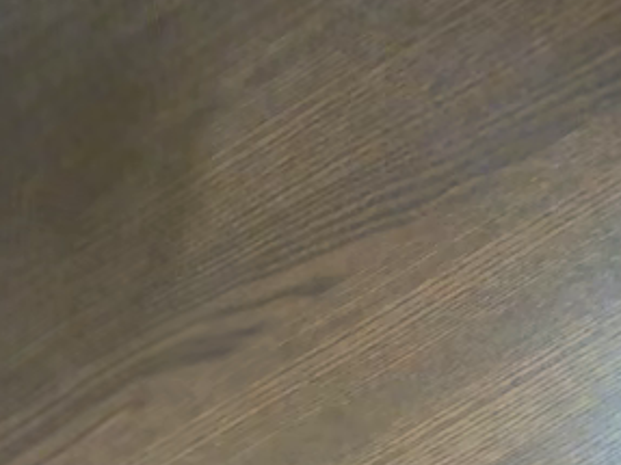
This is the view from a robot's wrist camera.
Point (x=78, y=290) — depth? Use meters. Just the number.

0.317

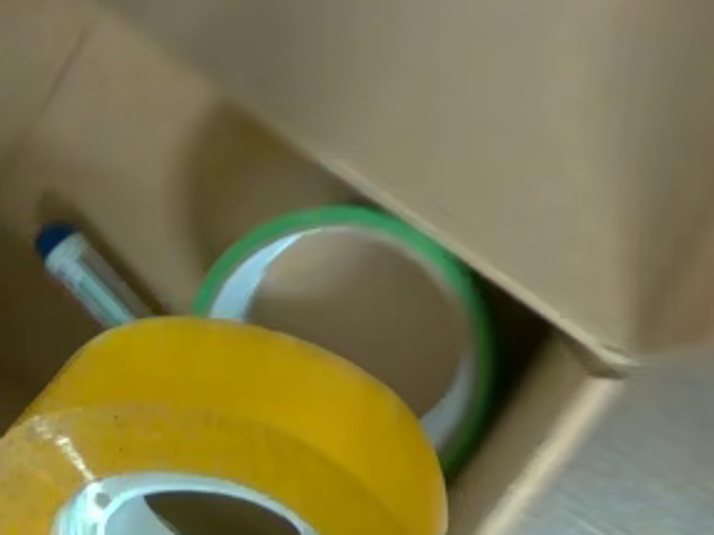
Point (x=476, y=60) — depth? Use meters. Just the number.

0.193

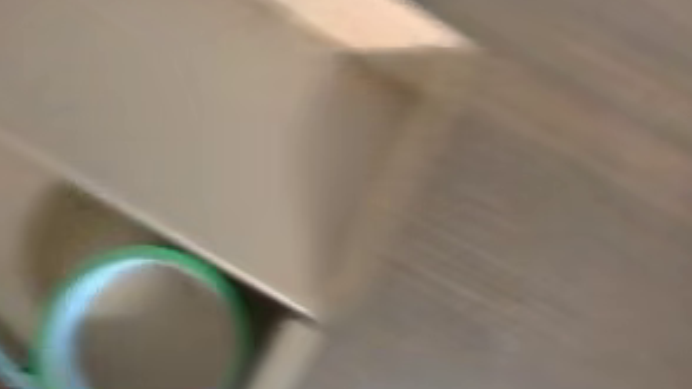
Point (x=81, y=387) — depth? Use meters. Just the number.

0.368

